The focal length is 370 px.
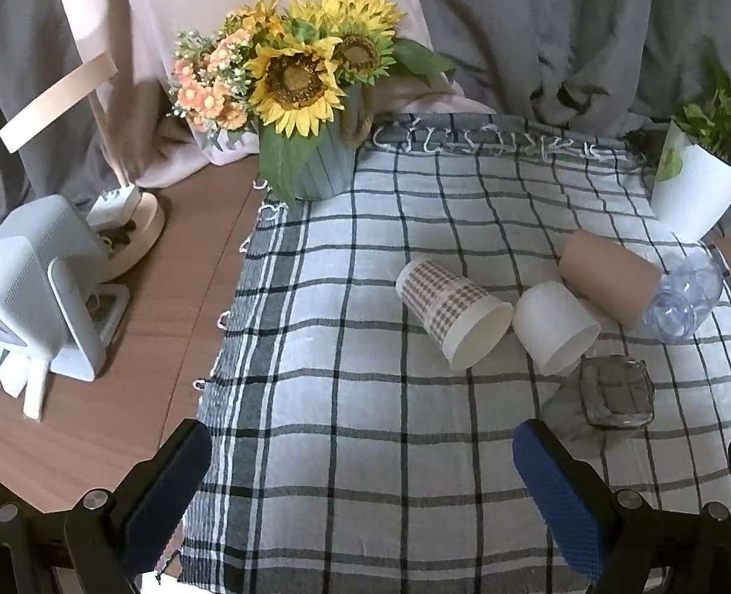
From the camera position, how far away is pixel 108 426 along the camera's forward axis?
0.314 meters

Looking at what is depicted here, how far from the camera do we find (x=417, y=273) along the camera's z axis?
32.6cm

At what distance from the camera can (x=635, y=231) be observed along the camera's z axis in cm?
41.3

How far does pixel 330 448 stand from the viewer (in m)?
0.289

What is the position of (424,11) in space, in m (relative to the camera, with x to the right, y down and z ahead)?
(0.092, -0.440, 0.437)

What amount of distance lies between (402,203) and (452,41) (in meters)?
0.297

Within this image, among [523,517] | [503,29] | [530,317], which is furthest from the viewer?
[503,29]

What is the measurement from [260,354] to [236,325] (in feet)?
0.160

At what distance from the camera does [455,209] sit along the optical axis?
45.5 centimetres

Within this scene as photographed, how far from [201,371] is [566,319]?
348 millimetres

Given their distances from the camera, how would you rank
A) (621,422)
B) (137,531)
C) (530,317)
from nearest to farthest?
(137,531) → (621,422) → (530,317)

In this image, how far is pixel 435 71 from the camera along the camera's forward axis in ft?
1.366

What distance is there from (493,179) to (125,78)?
0.631 meters

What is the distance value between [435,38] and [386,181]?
26.3 cm

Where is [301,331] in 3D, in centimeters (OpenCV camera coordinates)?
(-6.3, 3.4, 36.0)

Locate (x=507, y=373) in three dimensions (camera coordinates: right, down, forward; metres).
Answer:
(0.130, 0.069, 0.315)

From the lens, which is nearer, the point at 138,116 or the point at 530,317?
the point at 530,317

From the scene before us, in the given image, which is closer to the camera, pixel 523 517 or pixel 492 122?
pixel 523 517

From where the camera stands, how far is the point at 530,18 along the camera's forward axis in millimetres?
351

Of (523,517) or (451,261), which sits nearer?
(523,517)

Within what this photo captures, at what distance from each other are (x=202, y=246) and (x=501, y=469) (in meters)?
0.445

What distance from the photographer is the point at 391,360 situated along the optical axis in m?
0.334

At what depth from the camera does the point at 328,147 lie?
417 millimetres
